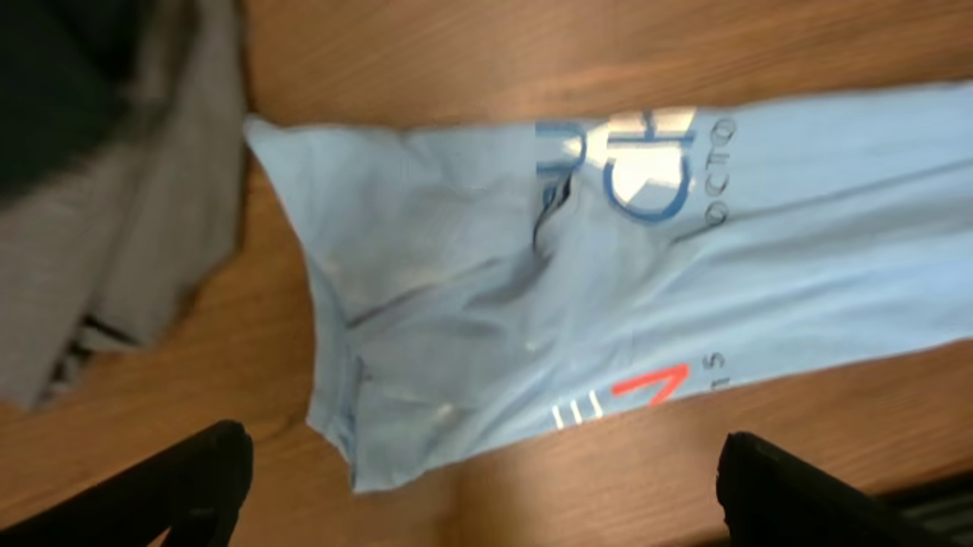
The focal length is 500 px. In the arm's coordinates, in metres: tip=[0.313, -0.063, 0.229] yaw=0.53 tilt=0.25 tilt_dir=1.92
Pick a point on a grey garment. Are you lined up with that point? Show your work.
Grey garment: at (119, 234)
Where the gripper would land: (470, 251)
Gap right in the picture ≈ -0.179 m
Gap up in the picture ≈ 0.019 m
Picture right, in the arm's axes = (cos(yaw), sin(yaw)) = (cos(0.53), sin(0.53)) = (0.863, 0.506)
Picture up, in the arm's axes = (-sin(yaw), cos(yaw)) = (-0.506, 0.863)
Move = gap right * picture right + gap up * picture up = -0.179 * (0.863, 0.506) + 0.019 * (-0.506, 0.863) = (-0.164, -0.074) m
Target = tip + move = (0.313, -0.063) + (-0.164, -0.074) = (0.149, -0.137) m
Distance to move = sqrt((-0.164)^2 + (-0.074)^2) = 0.180 m
Lined up (within 0.02 m)? 0.180 >= 0.02, so no
